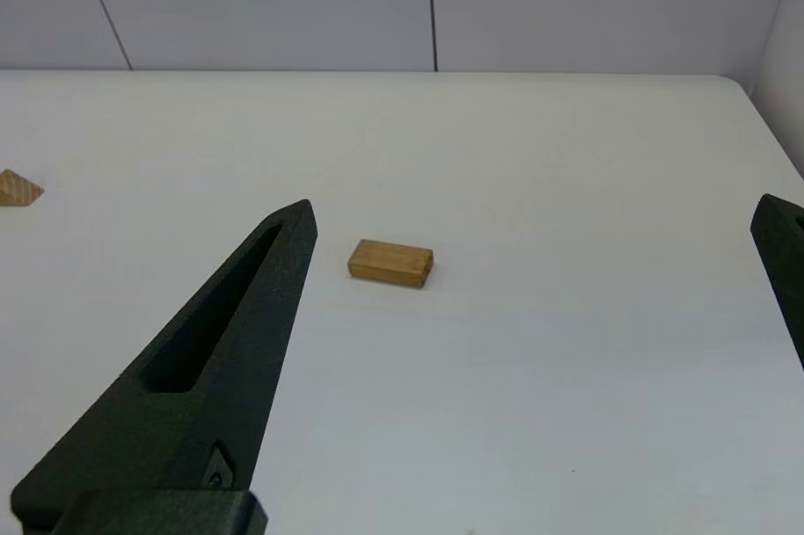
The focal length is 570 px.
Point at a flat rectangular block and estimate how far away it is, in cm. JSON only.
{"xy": [390, 262], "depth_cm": 41.1}
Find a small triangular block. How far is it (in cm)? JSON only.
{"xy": [11, 190], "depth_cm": 49.7}
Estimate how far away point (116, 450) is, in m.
0.067
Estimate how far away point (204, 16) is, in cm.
66.4
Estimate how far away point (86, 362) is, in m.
0.362
